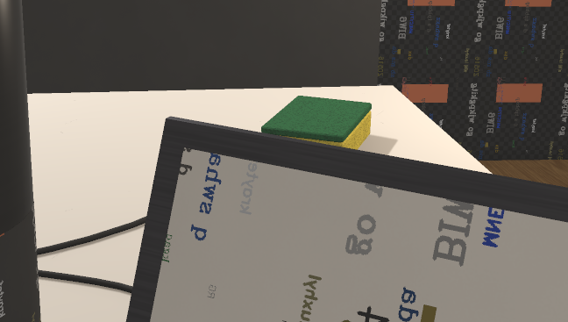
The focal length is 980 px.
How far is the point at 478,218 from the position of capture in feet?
0.87

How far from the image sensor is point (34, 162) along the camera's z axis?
82.0 cm

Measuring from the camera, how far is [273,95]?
104.4 cm

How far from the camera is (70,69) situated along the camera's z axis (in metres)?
1.13

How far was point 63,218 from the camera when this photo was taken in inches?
27.89

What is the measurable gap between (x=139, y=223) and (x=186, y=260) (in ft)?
1.31

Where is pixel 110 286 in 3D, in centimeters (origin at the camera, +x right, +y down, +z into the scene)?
(-10.6, 7.7, 60.2)

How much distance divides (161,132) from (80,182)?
0.15 metres

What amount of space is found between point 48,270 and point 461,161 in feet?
1.26

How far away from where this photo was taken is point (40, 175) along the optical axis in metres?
0.79

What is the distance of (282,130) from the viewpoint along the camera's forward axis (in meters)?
0.82

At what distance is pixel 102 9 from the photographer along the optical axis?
111.2cm

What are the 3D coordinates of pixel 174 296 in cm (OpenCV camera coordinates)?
(-3.4, 4.2, 30.3)

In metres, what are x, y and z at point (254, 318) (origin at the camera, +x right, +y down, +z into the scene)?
(-0.009, 0.046, 0.291)

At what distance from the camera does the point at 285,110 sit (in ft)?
2.88
